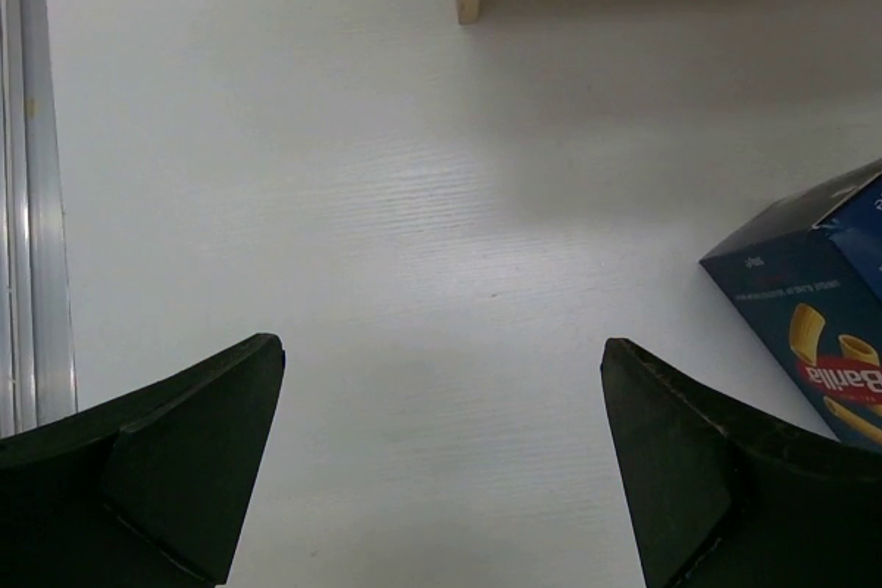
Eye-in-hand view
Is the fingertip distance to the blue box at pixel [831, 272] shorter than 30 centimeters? Yes.
